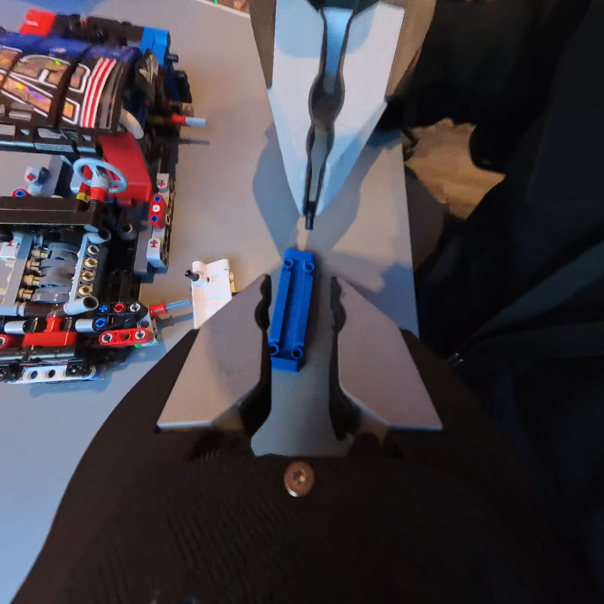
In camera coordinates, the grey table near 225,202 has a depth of 0.20 m.
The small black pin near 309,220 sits 0.15 m from the camera.
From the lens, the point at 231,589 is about 0.04 m away.
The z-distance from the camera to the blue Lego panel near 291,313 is 0.18 m.
